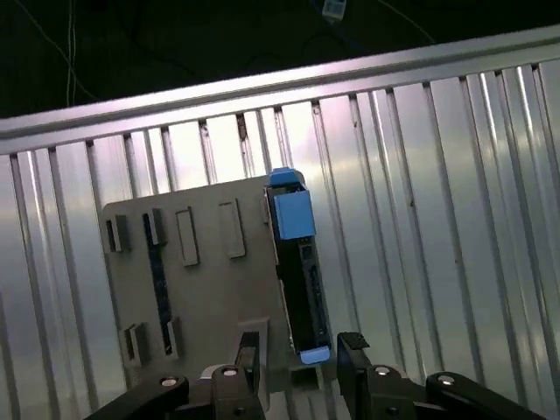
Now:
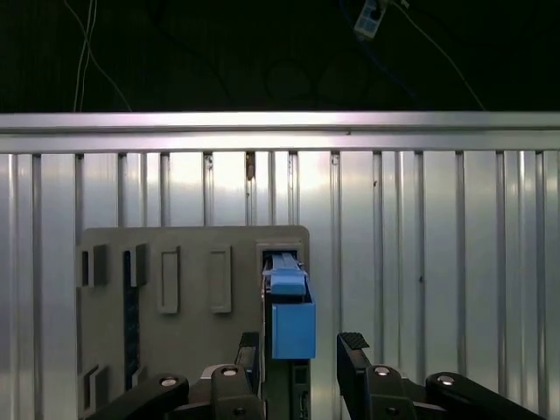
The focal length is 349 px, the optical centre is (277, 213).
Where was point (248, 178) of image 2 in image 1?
[242, 139]
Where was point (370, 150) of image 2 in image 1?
[346, 95]
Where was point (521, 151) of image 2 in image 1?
[482, 74]
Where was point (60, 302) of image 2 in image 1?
[93, 274]
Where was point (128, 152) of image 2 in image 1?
[131, 132]
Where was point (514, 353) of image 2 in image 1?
[506, 256]
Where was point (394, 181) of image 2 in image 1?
[372, 120]
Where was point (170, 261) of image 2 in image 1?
[184, 218]
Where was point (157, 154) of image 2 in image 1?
[157, 129]
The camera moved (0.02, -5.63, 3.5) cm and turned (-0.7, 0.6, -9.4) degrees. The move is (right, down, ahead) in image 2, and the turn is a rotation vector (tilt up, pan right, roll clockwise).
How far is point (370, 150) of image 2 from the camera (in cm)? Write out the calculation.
Same point in image 1: (346, 95)
Lens distortion: small
With the camera's turn undone = (346, 95) rotated by (0.7, -0.6, 9.4) degrees = (361, 103)
Disparity in y = 103 − 150 = -47 px
Pixels from centre = 103 − 213 = -110 px
Depth = (focal length × move down − pixels from centre × move ahead) ÷ disparity = (349 × (-5.63) − (-110) × 3.5) ÷ (-47) = (-1964.87 − (-385)) ÷ (-47) = -1579.87 ÷ (-47) = 33.6 cm
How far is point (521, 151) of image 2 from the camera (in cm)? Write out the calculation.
Same point in image 1: (482, 74)
Lens distortion: small
With the camera's turn undone = (482, 74) rotated by (0.7, -0.6, 9.4) degrees = (498, 105)
Disparity in y = 105 − 151 = -46 px
Pixels from centre = 105 − 213 = -108 px
Depth = (focal length × move down − pixels from centre × move ahead) ÷ disparity = (349 × (-5.63) − (-108) × 3.5) ÷ (-46) = (-1964.87 − (-378)) ÷ (-46) = -1586.87 ÷ (-46) = 34.5 cm
